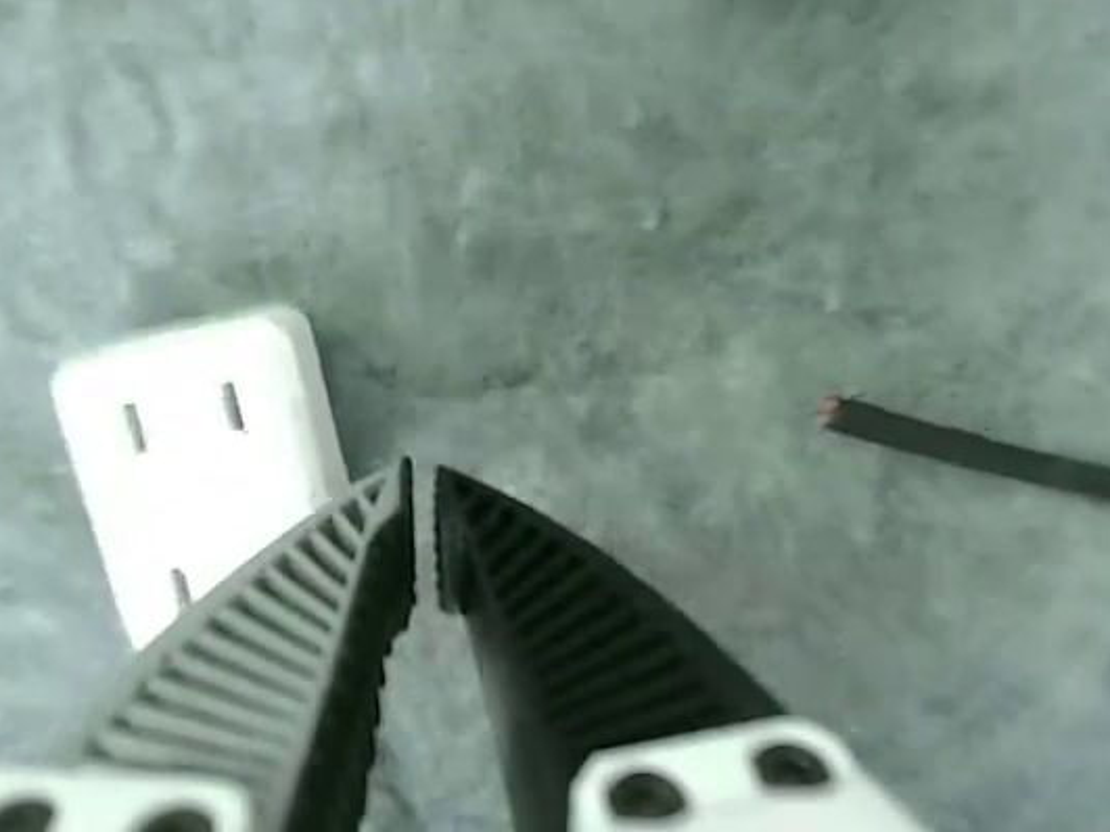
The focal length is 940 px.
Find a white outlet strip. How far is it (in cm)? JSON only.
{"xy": [197, 429], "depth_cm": 12.9}
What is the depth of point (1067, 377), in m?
0.142
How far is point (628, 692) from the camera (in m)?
0.086
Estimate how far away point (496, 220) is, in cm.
13.1
